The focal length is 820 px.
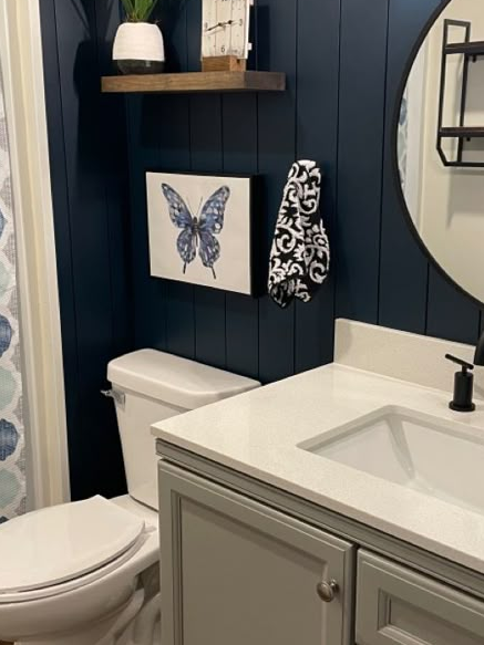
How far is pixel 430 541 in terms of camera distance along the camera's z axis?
1.17 m

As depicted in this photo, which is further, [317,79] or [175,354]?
[175,354]

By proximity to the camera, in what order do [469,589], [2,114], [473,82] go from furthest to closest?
[2,114], [473,82], [469,589]

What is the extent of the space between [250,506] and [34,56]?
1389 mm

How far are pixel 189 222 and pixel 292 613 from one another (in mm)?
1146

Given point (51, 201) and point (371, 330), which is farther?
point (51, 201)

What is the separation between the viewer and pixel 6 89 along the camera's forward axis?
7.34 feet

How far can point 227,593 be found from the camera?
1531 mm

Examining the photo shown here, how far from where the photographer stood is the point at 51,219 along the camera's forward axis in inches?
90.6

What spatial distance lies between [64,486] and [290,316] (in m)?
0.91

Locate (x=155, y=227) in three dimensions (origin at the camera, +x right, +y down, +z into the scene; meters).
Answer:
(-0.25, -0.27, 2.34)

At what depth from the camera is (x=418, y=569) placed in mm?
1212

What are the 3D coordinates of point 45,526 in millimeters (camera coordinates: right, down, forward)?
(-486, 505, 2057)

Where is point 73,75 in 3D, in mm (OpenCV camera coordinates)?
(-462, -680, 2265)

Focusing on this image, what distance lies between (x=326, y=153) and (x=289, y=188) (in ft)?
0.40

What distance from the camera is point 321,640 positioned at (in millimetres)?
1370

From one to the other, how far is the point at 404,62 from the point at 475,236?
0.40 m

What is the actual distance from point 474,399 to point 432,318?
0.20 meters

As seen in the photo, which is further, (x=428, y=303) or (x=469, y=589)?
(x=428, y=303)

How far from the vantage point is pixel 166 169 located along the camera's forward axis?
230cm

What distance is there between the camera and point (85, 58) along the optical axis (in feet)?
7.49

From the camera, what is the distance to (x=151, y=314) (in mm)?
2487

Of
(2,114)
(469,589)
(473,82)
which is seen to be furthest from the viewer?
(2,114)
